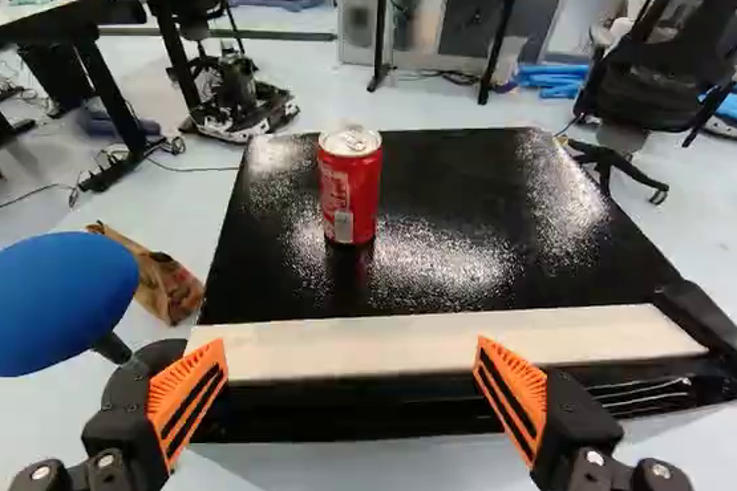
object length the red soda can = 11.0cm
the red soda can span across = 5.6cm
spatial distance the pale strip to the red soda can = 15.5cm
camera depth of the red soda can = 27.7cm
